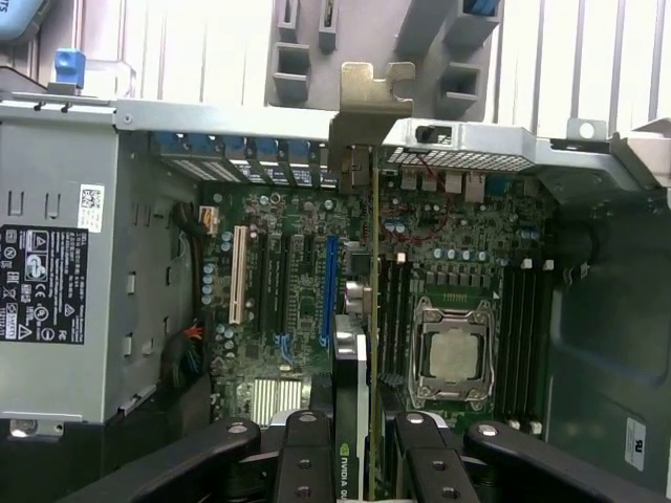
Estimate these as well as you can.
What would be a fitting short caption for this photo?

Robot gripper holding a graphics card over an open computer

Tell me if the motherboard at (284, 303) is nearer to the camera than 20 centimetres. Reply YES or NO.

NO.

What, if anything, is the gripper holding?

It is holding a graphics card with a metal bracket, seen edge-on.

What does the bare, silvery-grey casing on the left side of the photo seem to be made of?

Sheet metal

